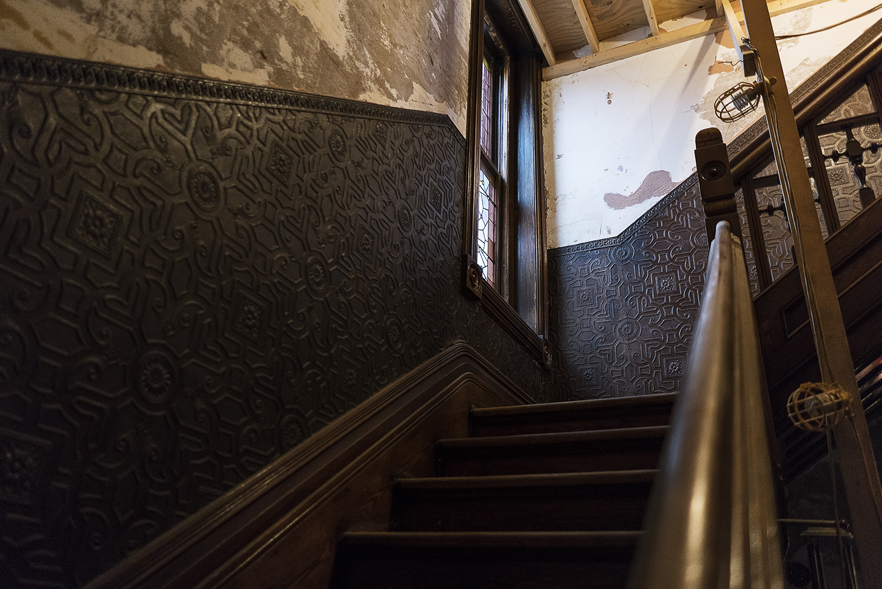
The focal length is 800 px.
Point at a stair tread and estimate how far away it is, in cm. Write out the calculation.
Pixel: (495, 538)
Edges: (341, 541), (638, 538)
Span in the image = √((638 − 341)² + (541 − 538)²) = 297 px
Physical span ≈ 85.1 cm
Depth = focal length × physical span / span in the image = 800 × 85.1 / 297 = 229.2 cm
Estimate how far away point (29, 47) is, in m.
2.065
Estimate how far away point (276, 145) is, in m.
2.574
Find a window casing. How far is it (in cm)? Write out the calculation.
Pixel: (492, 162)
Edges: (490, 26), (492, 286)
Span in the image = √((492 − 490)² + (286 − 26)²) = 260 px
Physical span ≈ 155.4 cm
Depth = focal length × physical span / span in the image = 800 × 155.4 / 260 = 478.2 cm
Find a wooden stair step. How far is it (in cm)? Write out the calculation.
Pixel: (522, 502)
Edges: (393, 507), (647, 499)
Span in the image = √((647 − 393)² + (507 − 499)²) = 254 px
Physical span ≈ 81.3 cm
Depth = focal length × physical span / span in the image = 800 × 81.3 / 254 = 256.1 cm
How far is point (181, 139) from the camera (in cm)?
231.0
